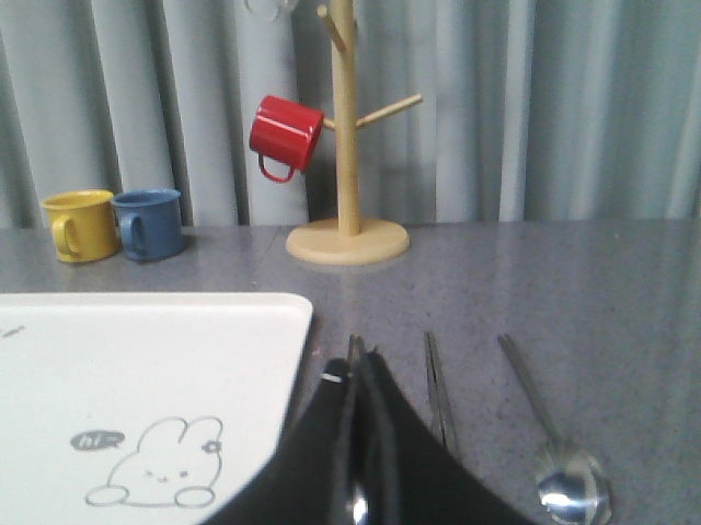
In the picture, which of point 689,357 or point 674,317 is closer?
point 689,357

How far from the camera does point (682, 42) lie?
0.650 metres

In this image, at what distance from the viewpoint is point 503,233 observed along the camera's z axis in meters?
0.683

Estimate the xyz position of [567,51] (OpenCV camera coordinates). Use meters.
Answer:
(0.270, -0.242, 0.665)

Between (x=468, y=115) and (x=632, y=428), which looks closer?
(x=632, y=428)

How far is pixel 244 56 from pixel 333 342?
41.6 centimetres

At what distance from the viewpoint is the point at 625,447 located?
0.307 metres

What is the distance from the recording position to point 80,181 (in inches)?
29.11

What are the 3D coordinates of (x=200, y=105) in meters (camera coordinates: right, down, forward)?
(-0.188, -0.185, 0.696)

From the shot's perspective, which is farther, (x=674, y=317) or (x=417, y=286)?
(x=417, y=286)

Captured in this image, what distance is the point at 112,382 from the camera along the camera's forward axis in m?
0.380

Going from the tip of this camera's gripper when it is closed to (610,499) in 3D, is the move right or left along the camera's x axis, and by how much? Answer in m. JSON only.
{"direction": "right", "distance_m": 0.130}

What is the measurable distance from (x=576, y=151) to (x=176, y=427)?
0.594 meters

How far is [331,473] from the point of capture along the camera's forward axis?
0.072 m

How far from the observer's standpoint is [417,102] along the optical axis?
596mm

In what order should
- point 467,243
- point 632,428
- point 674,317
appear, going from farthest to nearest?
point 467,243 → point 674,317 → point 632,428

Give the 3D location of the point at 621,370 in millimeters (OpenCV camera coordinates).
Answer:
(193, 85, 382)

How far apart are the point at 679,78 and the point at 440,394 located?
551 millimetres

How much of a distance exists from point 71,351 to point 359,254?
0.296 meters

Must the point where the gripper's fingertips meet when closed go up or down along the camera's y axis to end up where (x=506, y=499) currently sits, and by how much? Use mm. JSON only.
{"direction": "down", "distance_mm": 95}

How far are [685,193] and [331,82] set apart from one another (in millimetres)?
477

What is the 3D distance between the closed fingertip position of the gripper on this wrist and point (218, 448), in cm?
22.8

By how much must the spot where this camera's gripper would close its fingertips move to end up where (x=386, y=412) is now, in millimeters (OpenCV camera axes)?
(3, -5, -29)

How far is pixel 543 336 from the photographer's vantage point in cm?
43.1

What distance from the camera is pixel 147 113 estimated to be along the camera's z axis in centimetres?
70.1

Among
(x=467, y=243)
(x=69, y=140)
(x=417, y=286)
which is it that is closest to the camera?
(x=417, y=286)

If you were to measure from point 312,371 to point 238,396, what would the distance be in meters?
0.056
